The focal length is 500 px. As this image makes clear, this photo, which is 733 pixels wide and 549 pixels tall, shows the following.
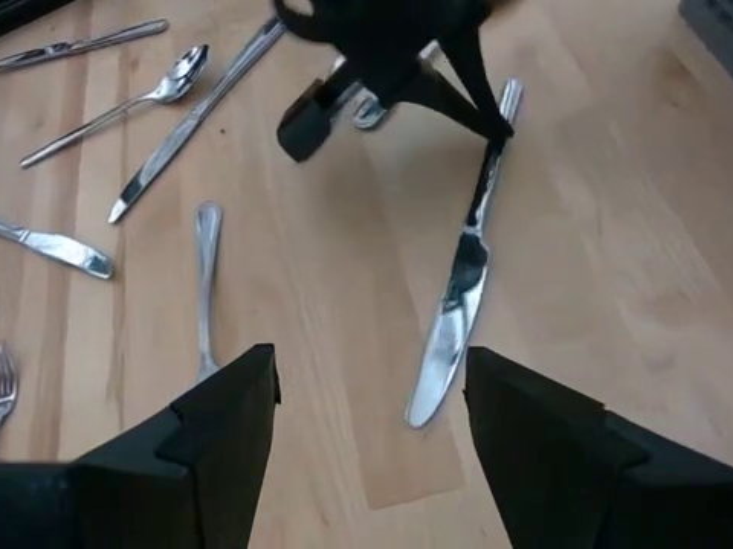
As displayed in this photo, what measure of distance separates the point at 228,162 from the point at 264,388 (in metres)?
0.298

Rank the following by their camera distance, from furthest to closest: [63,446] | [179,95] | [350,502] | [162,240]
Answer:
[179,95] → [162,240] → [63,446] → [350,502]

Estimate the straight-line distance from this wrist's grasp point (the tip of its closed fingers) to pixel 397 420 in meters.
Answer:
0.152

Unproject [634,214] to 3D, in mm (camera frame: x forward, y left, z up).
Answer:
(268, -139, 32)

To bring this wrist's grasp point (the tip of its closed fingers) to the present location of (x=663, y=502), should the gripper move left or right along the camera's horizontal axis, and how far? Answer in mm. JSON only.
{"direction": "right", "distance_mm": 30}

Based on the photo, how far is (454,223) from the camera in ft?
0.952

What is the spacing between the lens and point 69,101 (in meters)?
0.439

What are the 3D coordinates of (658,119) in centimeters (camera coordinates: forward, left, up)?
(28.8, -16.3, 8.7)

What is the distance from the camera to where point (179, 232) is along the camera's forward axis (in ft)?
1.106

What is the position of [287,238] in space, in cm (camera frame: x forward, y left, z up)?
(31.3, 5.1, 2.3)

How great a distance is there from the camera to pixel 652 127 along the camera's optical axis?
28.7 centimetres

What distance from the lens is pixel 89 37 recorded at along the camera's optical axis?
0.476 m

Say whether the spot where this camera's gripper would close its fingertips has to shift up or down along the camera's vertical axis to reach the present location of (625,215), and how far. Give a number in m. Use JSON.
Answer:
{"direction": "up", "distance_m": 0.050}

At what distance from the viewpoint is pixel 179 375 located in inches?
11.38

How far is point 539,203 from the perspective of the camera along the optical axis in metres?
0.283

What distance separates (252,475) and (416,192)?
0.798 feet

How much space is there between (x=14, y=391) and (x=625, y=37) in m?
0.459

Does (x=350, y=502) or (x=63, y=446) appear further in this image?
(x=63, y=446)

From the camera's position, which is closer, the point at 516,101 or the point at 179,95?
the point at 516,101

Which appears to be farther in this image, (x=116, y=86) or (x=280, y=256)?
(x=116, y=86)

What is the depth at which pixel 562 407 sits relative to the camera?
77 mm

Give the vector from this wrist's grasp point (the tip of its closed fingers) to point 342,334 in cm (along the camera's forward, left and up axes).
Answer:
(16.8, 1.6, -1.5)

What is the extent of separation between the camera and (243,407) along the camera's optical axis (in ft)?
0.244

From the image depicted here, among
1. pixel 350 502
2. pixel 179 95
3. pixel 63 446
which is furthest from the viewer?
pixel 179 95

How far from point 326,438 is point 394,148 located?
0.609 ft

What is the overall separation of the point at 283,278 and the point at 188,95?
203 mm

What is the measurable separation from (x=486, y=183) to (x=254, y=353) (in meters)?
0.228
